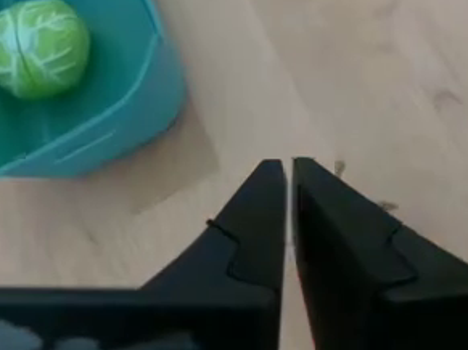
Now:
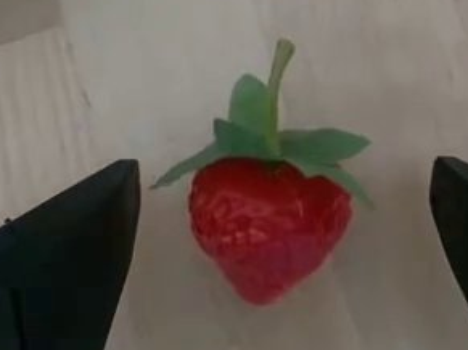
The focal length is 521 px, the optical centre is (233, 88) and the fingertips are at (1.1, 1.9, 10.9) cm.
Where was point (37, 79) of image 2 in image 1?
[210, 201]
